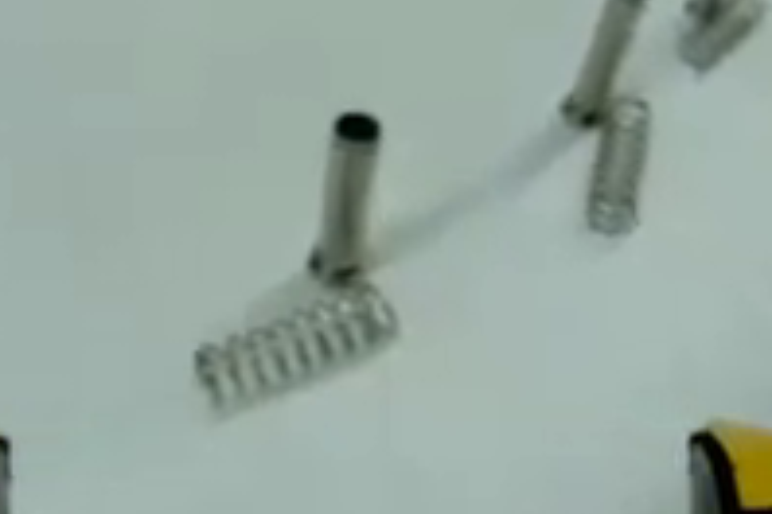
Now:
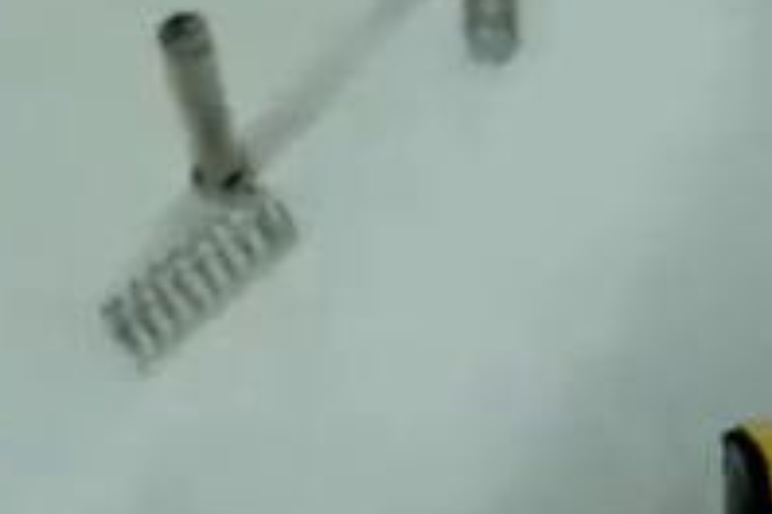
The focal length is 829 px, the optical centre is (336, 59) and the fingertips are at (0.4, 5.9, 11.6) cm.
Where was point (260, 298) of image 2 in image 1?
[348, 385]
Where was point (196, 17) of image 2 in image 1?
[371, 121]
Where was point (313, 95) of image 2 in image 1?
[439, 219]
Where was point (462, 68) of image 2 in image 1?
[576, 230]
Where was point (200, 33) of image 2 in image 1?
[372, 136]
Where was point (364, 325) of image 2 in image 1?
[436, 433]
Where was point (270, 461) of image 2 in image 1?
out of view
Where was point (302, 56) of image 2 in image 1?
[438, 182]
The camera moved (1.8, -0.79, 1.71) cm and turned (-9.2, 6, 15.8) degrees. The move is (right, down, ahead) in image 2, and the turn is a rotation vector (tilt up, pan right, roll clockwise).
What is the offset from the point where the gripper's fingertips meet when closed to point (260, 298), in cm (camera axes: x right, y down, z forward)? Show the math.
Same point in image 1: (348, 385)
Lens distortion: too large to triangulate
Estimated depth ≈ 19.6 cm
Right of the camera ≈ -1.9 cm
Down from the camera ≈ 5.9 cm
Offset = (right, down, depth) - fingertips = (-1.9, 5.9, 19.6) - (0.4, 5.9, 11.6) = (-2.3, 0.0, 8.0) cm
Between the fingers? no
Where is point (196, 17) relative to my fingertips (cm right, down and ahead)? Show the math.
Same point in image 1: (371, 121)
Lens distortion: small
Corrected for the turn = (371, 121) rotated by (9.2, -6, -15.8) degrees = (282, -11)
Shift in x = 282 - 196 = 86 px
Pixels from centre = 282 - 336 = -54 px
Depth = (focal length * move right - pixels from centre * move ahead) / shift = (829 * 1.8 - (-54) * 1.71) / 86 = (1492.2 - (-92.34)) / 86 = 1584.54 / 86 = 18.4 cm
Right of the camera = (x - centre x) * depth / focal length = (196 - 336) * 18.4 / 829 = -3.1 cm
Down from the camera = (y - centre y) * depth / focal length = (17 - 59) * 18.4 / 829 = -0.9 cm
Offset = (right, down, depth) - fingertips = (-3.1, -0.9, 18.4) - (0.4, 5.9, 11.6) = (-3.5, -6.8, 6.8) cm
Between the fingers? no
